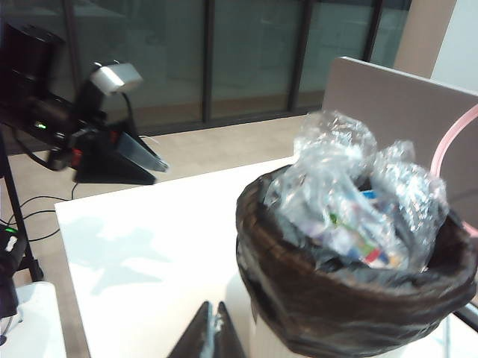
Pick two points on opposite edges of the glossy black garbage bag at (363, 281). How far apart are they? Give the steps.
True size ≈ 21.8 cm
Opposite edges: (237, 245), (456, 308)
Apparent size = √((456 - 237)² + (308 - 245)²) = 228 px
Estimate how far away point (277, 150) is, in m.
2.979
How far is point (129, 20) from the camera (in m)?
2.637
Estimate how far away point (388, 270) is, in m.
0.296
